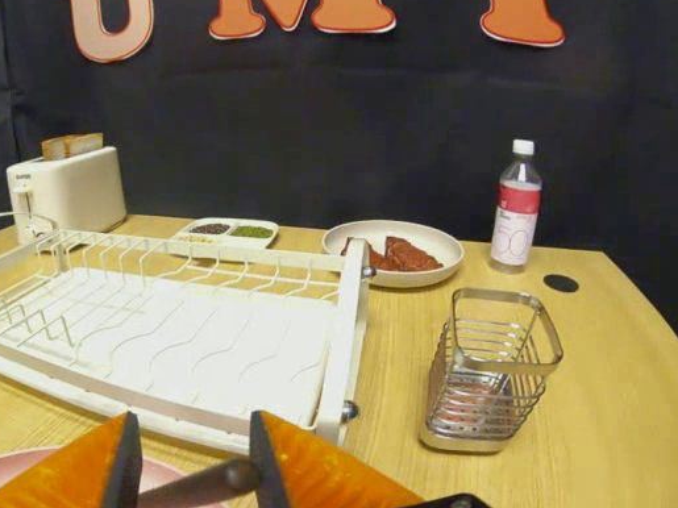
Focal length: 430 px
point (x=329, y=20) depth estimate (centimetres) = 64.5
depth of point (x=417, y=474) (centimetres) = 24.1
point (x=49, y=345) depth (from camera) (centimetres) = 31.8
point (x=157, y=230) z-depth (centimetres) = 68.1
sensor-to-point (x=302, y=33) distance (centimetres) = 66.3
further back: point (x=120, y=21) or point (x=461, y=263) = point (x=120, y=21)
